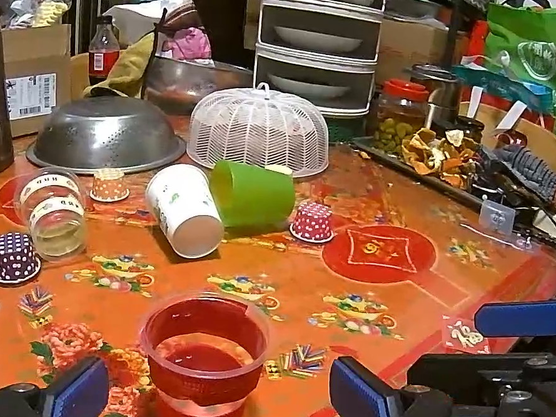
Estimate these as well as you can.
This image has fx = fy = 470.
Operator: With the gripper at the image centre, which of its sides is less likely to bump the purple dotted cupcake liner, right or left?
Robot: Right
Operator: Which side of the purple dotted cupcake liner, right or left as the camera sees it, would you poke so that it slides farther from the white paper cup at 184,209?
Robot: Right
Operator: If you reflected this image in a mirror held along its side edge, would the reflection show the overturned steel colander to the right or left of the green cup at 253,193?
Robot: Right
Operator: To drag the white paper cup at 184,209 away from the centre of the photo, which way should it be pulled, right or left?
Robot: Left
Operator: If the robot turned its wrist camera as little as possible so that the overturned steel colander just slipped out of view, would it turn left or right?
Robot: Right
